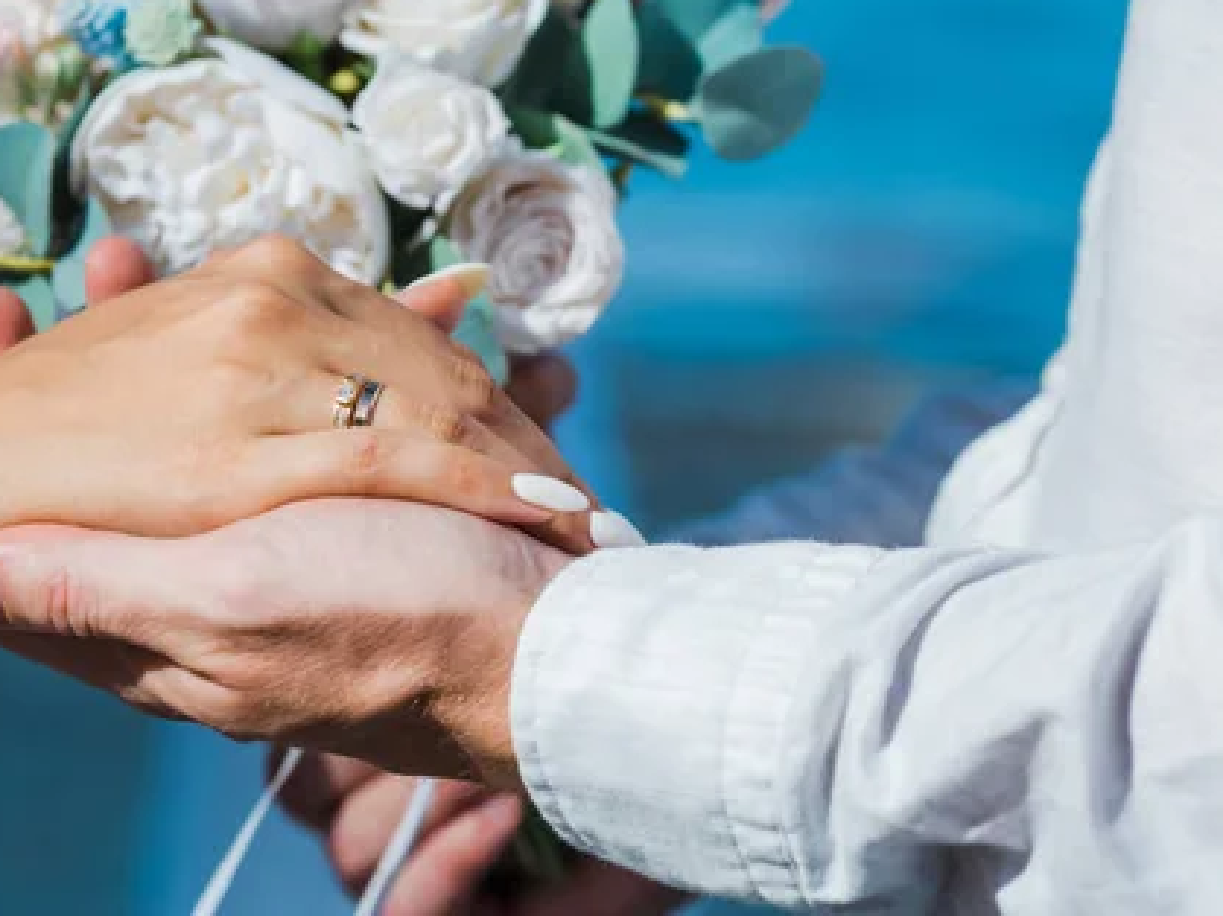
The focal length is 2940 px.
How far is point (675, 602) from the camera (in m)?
0.713
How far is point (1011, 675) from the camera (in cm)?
65.7
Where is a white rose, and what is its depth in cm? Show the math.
Pixel: (232, 164)
Edge pixels: (80, 126), (386, 205)
Apparent size = √((386 − 80)² + (205 − 126)²) = 316 px
Real size ≈ 9.9 cm
Depth = focal length × real size ÷ apparent size = 2940 × 9.9 ÷ 316 = 92.1 cm
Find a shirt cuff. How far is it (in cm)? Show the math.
Pixel: (675, 707)
Edge pixels: (634, 867), (716, 549)
Apparent size = √((716 − 634)² + (867 − 549)²) = 328 px
Real size ≈ 7.9 cm
Depth = focal length × real size ÷ apparent size = 2940 × 7.9 ÷ 328 = 70.8 cm
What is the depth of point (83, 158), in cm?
92.6
